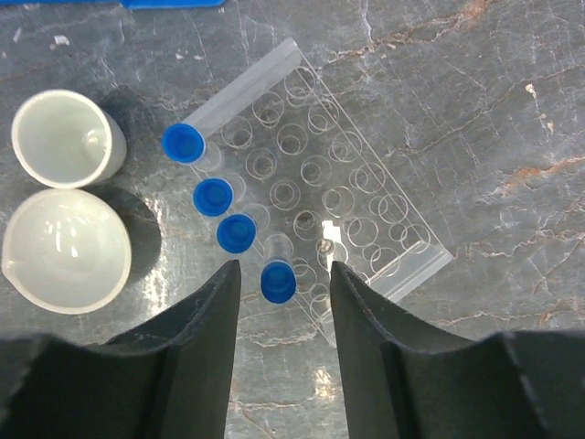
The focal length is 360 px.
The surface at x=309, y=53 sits 0.200 meters from the camera.
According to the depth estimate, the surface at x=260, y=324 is 0.211 meters from the camera.
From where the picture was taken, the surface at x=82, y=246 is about 0.188 meters away.
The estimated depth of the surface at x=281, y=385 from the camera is 0.214 meters.
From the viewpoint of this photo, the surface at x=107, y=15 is 0.194 meters away.
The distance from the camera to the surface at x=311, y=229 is 0.208 meters.
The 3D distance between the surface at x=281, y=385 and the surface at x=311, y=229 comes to 0.096 meters.
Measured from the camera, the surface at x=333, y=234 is 0.208 meters away.
